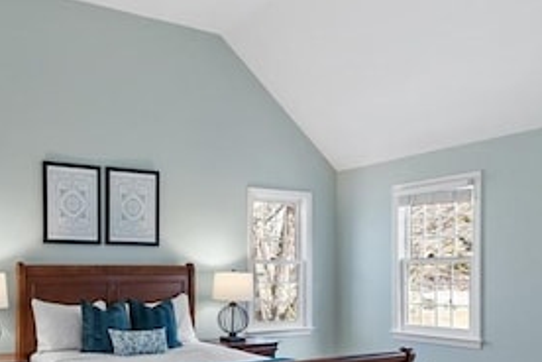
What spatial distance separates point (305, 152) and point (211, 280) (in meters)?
1.87

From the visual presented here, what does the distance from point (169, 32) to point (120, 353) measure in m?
3.05

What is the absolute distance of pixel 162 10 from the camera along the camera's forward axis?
5221 mm

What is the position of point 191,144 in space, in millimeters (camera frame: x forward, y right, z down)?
(5487, -775, -337)

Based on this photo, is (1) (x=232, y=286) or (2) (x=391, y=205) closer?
(1) (x=232, y=286)

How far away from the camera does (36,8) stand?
458 centimetres

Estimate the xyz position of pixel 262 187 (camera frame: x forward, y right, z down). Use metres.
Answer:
(6.02, -0.13, 0.09)

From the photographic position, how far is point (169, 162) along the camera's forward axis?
17.3 feet

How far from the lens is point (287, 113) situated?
6379 mm

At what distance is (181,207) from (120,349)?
1.74m

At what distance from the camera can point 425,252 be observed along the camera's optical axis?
19.6 ft

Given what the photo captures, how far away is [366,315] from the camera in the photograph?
6.29m

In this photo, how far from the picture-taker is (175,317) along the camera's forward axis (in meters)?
4.63

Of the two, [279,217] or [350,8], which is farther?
[279,217]

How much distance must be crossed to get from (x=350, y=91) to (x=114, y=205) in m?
2.47

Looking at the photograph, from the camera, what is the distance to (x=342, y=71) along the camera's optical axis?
5651 millimetres

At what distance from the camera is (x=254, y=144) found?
6.02m

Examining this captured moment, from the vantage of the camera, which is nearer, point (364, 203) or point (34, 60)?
point (34, 60)

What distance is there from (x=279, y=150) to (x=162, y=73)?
155cm

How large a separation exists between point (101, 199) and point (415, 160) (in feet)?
10.2

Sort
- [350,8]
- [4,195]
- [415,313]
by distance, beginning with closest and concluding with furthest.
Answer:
1. [4,195]
2. [350,8]
3. [415,313]

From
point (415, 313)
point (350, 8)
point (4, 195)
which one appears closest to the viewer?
point (4, 195)

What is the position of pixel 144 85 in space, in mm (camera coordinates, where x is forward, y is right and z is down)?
(5203, -1161, -855)
